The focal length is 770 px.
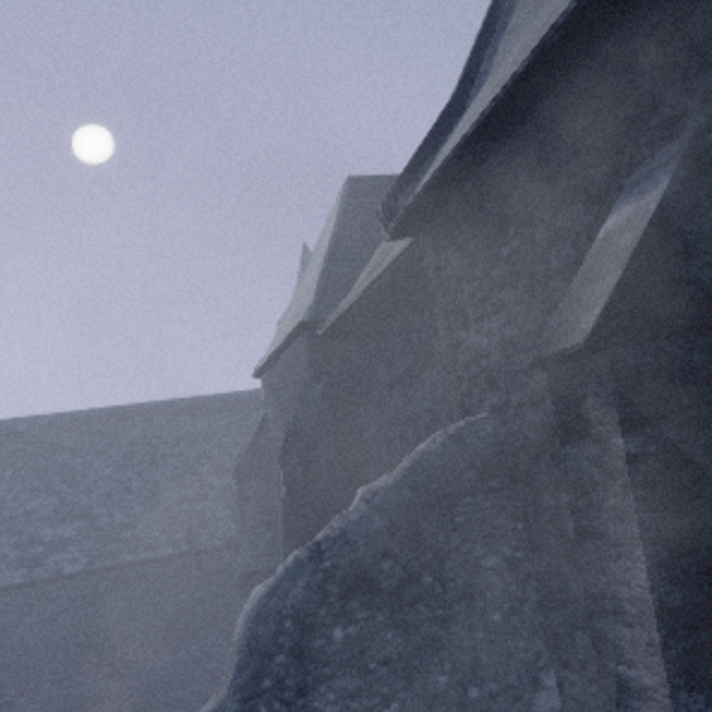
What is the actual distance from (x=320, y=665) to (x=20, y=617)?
79.9 feet

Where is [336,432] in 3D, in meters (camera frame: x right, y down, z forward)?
(-0.33, 1.44, 16.30)

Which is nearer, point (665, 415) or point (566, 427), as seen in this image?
point (665, 415)

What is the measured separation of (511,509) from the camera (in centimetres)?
710

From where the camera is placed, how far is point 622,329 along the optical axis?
12.4 ft

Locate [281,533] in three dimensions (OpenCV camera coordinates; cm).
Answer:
(-171, 409, 1975)

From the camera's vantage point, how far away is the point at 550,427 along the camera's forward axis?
6.40 meters

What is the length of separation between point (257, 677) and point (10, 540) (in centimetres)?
2556

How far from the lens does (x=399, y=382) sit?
40.0 ft

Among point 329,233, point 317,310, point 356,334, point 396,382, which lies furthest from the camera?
point 329,233

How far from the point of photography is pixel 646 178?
14.6 feet

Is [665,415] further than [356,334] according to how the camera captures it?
No

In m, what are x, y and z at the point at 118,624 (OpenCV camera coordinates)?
(-7.88, 8.72, 28.42)

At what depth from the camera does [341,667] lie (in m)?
6.67

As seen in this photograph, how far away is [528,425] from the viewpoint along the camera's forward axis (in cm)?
676

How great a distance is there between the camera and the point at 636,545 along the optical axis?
3698 mm

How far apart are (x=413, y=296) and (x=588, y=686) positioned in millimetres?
5942

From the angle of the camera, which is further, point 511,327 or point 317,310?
point 317,310

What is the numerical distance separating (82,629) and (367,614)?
24.2 metres

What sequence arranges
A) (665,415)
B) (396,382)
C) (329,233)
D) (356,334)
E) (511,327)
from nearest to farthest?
(665,415) → (511,327) → (396,382) → (356,334) → (329,233)

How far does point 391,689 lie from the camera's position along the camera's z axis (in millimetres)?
6702

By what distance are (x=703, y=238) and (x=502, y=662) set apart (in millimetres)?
4272

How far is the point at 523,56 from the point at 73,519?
1120 inches
